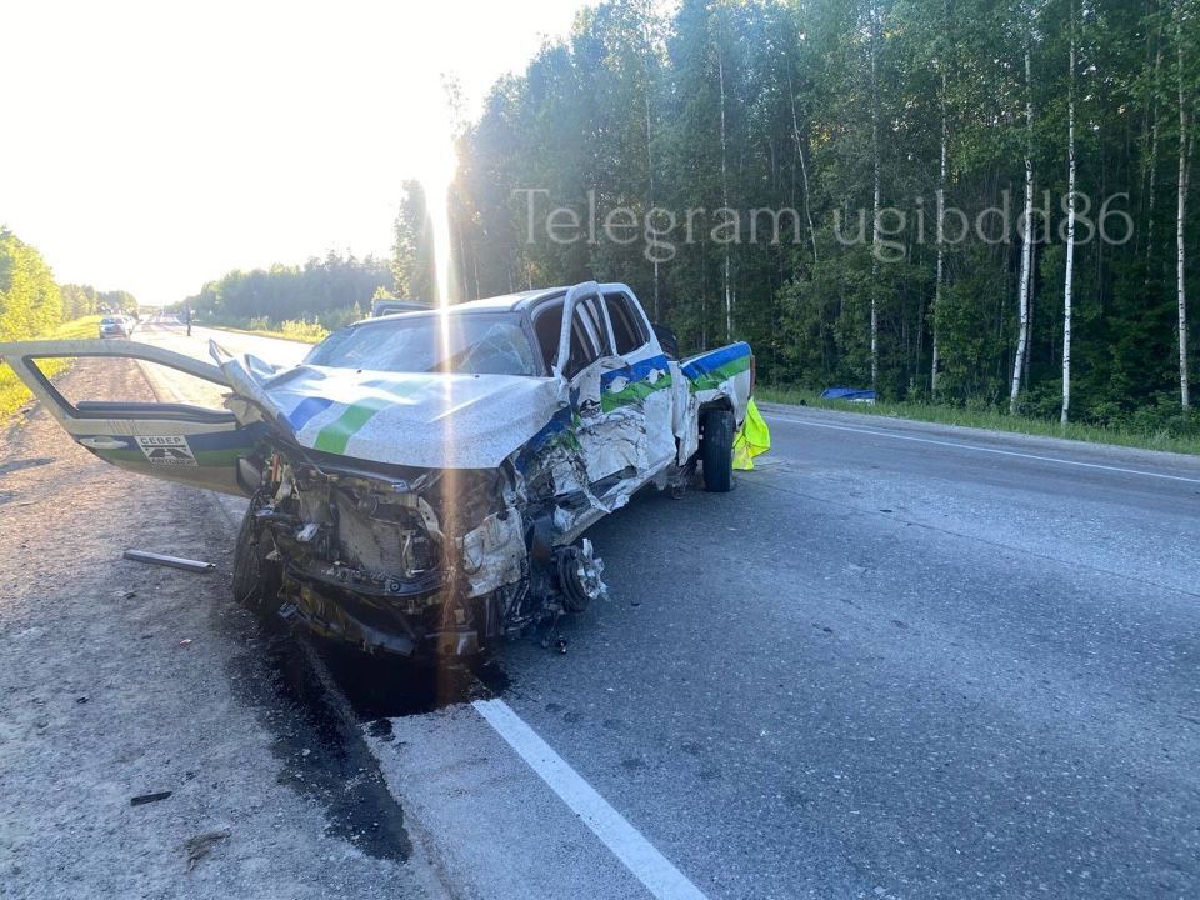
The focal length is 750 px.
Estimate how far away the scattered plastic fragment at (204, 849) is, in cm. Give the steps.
Opposite edges: (187, 864), (228, 830)
Real size ≈ 18.5 cm
Size in pixels = √((228 - 187)² + (864 - 830)²) = 53 px
Depth = focal length × real size / size in pixels = 750 × 18.5 / 53 = 261.8 cm
